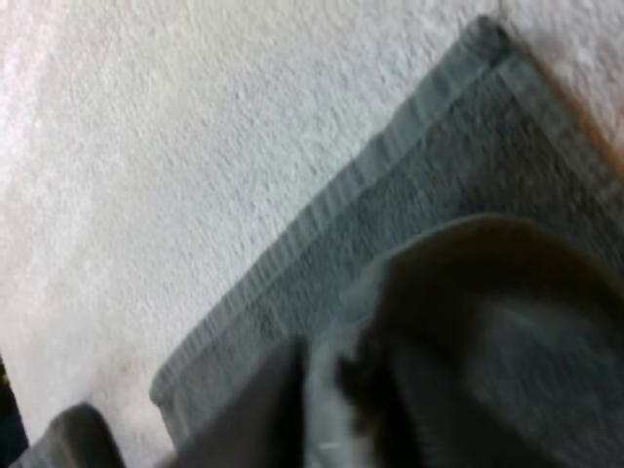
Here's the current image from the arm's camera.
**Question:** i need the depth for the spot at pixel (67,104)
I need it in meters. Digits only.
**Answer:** 0.377

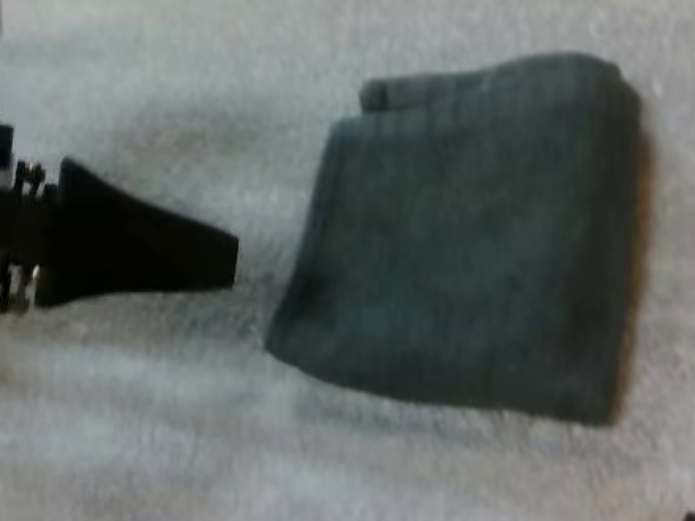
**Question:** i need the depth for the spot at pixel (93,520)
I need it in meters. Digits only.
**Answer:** 0.469

